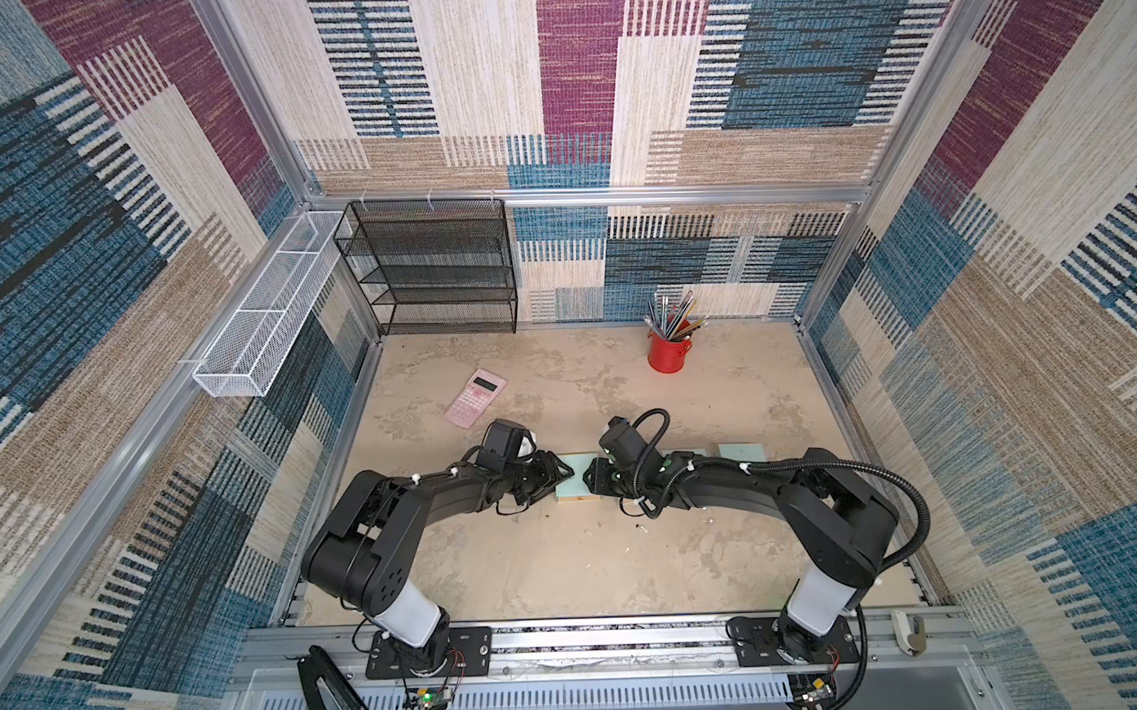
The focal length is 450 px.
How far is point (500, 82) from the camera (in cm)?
79.2
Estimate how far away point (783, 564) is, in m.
0.83
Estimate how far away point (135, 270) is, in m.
0.58
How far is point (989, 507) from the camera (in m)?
0.72
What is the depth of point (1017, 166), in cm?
65.9
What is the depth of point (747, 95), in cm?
82.5
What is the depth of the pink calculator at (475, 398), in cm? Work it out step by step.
Real size ~ 15.7 cm
Opposite edges: (456, 424), (494, 373)
Apparent size = sqrt((494 - 456)**2 + (424 - 373)**2) = 64 px
Depth = focal length * real size / apparent size = 450 * 15.7 / 64 = 110.4 cm
